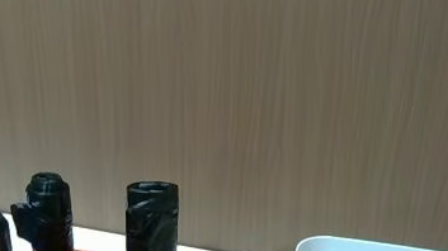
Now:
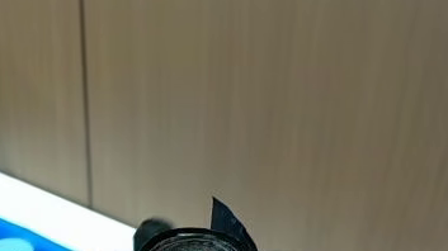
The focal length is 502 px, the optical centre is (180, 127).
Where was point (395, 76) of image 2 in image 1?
[221, 49]
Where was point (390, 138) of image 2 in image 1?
[224, 98]
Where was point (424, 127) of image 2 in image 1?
[246, 85]
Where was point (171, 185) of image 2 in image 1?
[53, 169]
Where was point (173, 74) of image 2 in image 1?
[45, 68]
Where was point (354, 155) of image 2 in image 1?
[200, 115]
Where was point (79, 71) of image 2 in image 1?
out of view
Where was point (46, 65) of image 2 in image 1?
out of view
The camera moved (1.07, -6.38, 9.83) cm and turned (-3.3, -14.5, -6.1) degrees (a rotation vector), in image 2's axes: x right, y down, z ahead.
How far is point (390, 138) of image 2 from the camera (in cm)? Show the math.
In image 1: (224, 98)
Lens distortion: small
With the camera's turn undone = (224, 98) rotated by (3.3, 14.5, 6.1) degrees = (363, 78)
Disparity in y = 78 - 138 = -60 px
Pixels from centre = 78 - 127 = -49 px
Depth = (focal length * move down - pixels from centre * move ahead) / disparity = (502 * (-6.38) - (-49) * 9.83) / (-60) = (-3202.76 - (-481.67)) / (-60) = -2721.09 / (-60) = 45.4 cm
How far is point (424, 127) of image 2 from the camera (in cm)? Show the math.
In image 1: (246, 85)
Lens distortion: small
With the camera's turn undone = (246, 85) rotated by (3.3, 14.5, 6.1) degrees = (390, 67)
Disparity in y = 67 - 127 = -60 px
Pixels from centre = 67 - 127 = -60 px
Depth = (focal length * move down - pixels from centre * move ahead) / disparity = (502 * (-6.38) - (-60) * 9.83) / (-60) = (-3202.76 - (-589.8)) / (-60) = -2612.96 / (-60) = 43.5 cm
